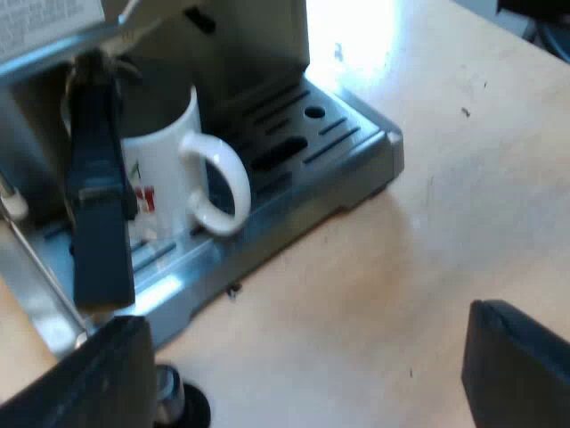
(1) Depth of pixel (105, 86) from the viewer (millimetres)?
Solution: 263 mm
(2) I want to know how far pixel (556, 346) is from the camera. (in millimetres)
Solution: 93 mm
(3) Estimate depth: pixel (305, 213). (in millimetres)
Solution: 428 mm
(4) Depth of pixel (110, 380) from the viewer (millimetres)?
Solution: 94 mm
